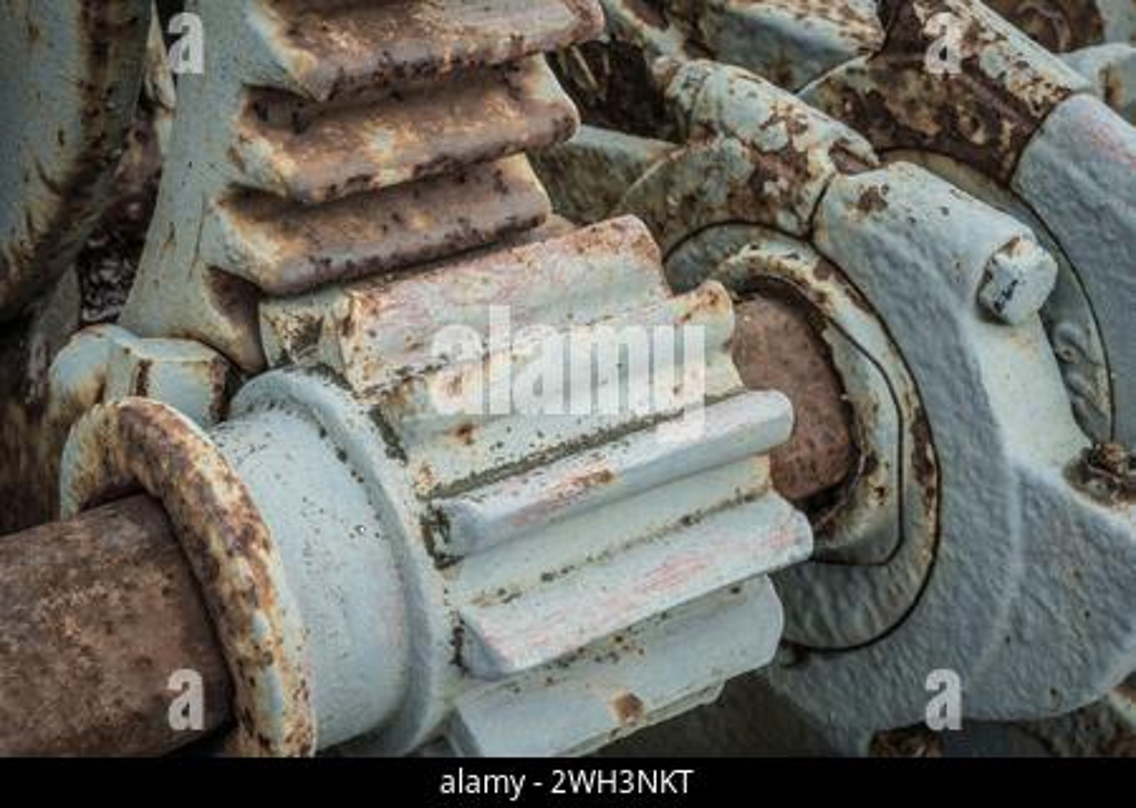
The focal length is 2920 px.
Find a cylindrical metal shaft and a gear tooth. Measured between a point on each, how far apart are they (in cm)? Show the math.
Cylindrical metal shaft: pixel (809, 392), depth ≈ 98.2 cm
Gear tooth: pixel (400, 132), depth ≈ 92.1 cm
Difference across the image ≈ 15.7 cm
Depth difference = 98.2 − 92.1 = 6.1 cm
Total distance = √(difference across the image² + depth difference²) = √(15.7² + 6.1²) = 16.8 cm
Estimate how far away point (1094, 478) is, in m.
0.945
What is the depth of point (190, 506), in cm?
81.9
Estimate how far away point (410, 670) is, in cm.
85.2
